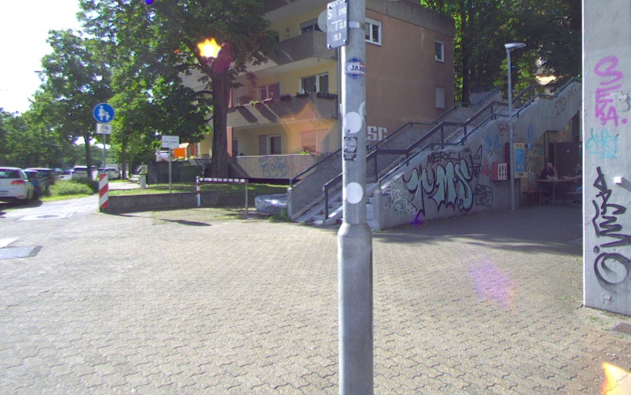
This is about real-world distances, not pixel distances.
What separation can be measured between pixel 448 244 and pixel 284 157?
16144 mm

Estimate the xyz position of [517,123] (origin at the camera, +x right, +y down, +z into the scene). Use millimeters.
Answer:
(6114, -2139, 13555)

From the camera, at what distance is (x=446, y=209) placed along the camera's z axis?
37.2 feet

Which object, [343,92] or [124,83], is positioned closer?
[124,83]

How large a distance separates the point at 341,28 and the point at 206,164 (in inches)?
996

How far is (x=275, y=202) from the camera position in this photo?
510 inches

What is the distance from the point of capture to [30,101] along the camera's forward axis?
31.9m

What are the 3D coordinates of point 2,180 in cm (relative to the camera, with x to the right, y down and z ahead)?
(-1167, -65, 1875)

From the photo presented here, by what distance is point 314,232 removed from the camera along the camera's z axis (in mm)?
9895

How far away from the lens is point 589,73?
4.56 metres

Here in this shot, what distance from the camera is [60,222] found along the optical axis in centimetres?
1304

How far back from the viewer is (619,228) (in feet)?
14.6

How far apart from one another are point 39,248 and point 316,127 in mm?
16267

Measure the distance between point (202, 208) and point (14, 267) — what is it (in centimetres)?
853

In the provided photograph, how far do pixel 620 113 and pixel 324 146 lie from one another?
63.1ft

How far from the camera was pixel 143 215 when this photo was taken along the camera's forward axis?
13.7 meters

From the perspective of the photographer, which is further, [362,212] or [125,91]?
[125,91]

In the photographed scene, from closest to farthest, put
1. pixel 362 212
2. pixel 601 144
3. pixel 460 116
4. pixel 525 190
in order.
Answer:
pixel 601 144 < pixel 362 212 < pixel 525 190 < pixel 460 116

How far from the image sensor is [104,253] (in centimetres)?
814

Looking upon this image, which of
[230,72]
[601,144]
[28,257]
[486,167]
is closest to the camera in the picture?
[601,144]

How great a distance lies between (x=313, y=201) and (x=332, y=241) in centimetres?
431

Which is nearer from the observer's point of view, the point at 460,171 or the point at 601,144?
the point at 601,144

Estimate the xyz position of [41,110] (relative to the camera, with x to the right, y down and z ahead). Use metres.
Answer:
(-16.05, -4.96, 28.94)
